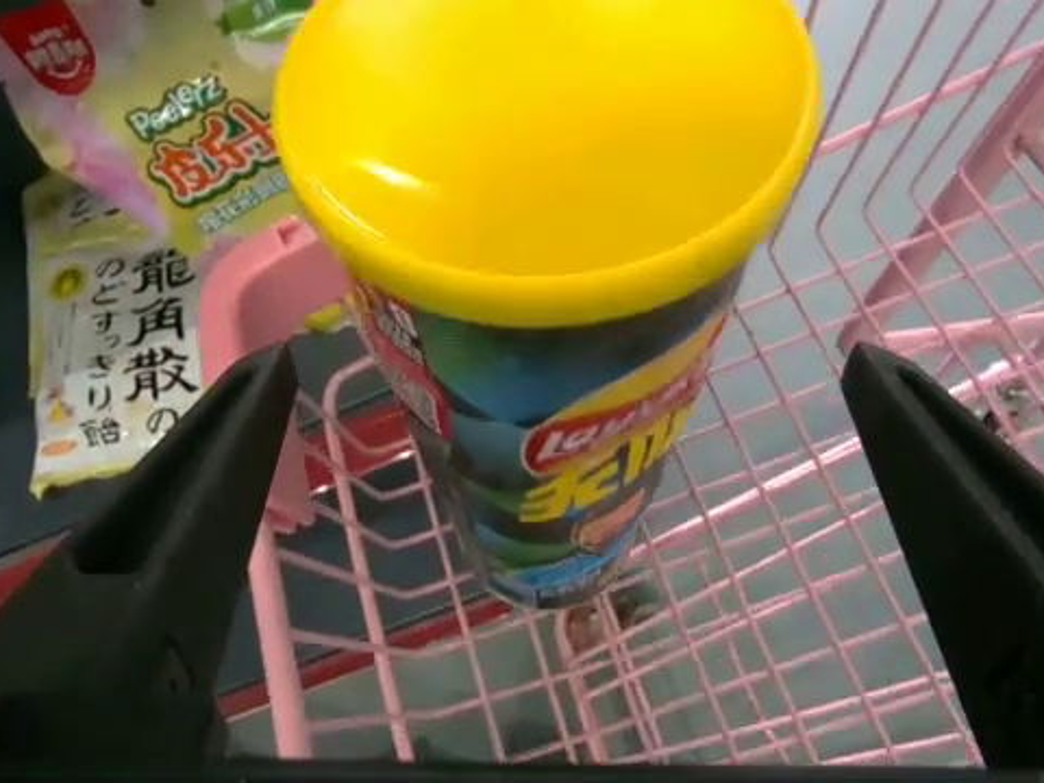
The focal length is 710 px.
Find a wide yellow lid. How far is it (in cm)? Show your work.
Position in the image: (544, 148)
Opposite edges: (283, 163), (805, 163)
Size in the image = 805 - 283 = 522 px
True size ≈ 5.8 cm
Distance from the camera = focal length * true size / size in the image = 710 * 5.8 / 522 = 7.9 cm
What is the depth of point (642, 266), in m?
0.073
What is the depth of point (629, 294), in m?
0.074
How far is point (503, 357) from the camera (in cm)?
8.5
